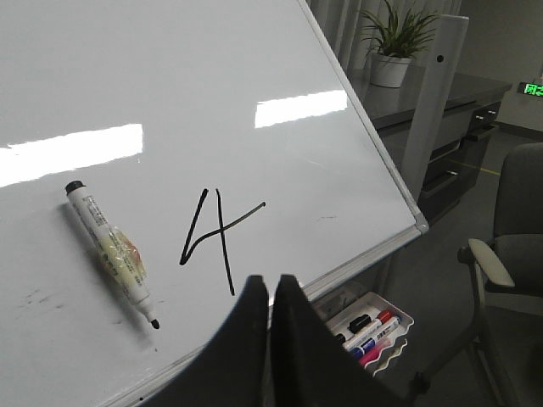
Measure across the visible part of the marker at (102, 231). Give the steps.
True span ≈ 11.3 cm
Endpoints: (70, 183), (152, 305)
Span in pixels = √((152 - 70)² + (305 - 183)²) = 147 px
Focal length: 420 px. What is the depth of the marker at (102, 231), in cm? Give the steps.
Distance = focal length · true span / span in pixels = 420 · 11.3 / 147 = 32.3 cm
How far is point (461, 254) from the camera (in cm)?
116.9
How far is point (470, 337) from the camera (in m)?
1.162
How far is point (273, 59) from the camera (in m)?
0.572
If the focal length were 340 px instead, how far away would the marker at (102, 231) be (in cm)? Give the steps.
Distance = focal length · true span / span in pixels = 340 · 11.3 / 147 = 26.1 cm
